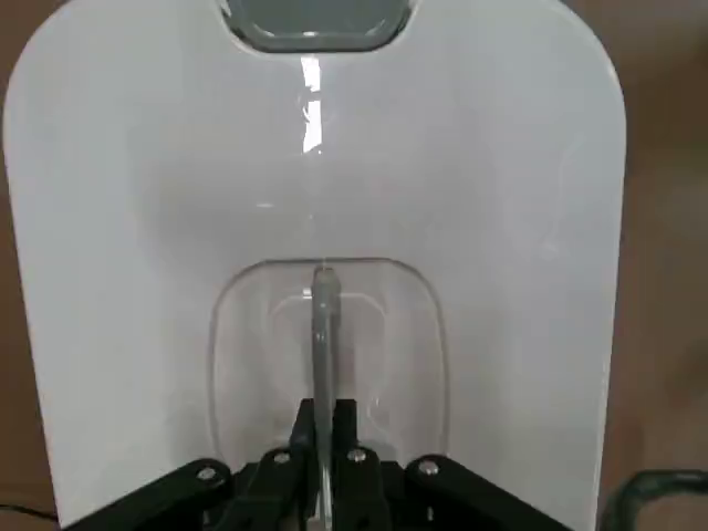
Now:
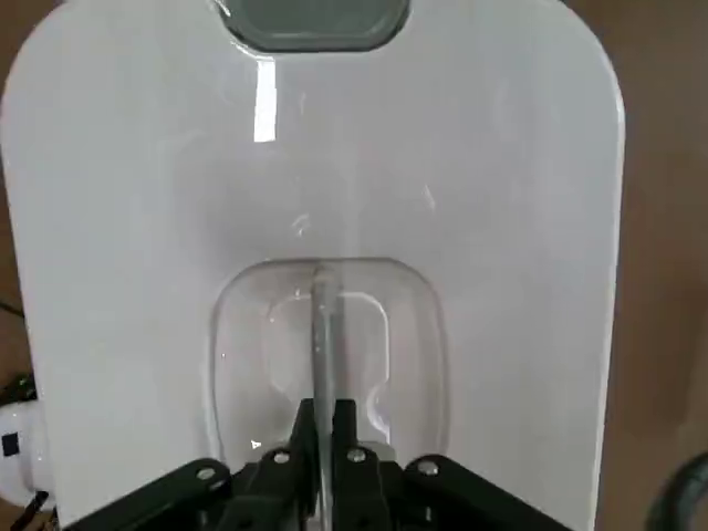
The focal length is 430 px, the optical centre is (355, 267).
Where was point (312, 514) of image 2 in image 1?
on the gripper
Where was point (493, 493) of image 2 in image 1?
on the gripper
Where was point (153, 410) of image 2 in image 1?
out of view
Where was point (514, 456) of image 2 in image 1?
out of view
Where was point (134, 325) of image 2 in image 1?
out of view
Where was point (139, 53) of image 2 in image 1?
hidden
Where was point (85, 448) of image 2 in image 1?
out of view
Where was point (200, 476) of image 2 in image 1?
on the gripper
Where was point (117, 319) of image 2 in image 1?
out of view
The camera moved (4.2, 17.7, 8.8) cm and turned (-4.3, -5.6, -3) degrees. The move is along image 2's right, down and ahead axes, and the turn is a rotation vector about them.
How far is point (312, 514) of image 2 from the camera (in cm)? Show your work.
In image 1: it moves with the camera, so can't triangulate
Estimated depth ≈ 12.0 cm
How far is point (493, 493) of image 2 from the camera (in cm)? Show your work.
In image 1: it moves with the camera, so can't triangulate
Estimated depth ≈ 9.2 cm
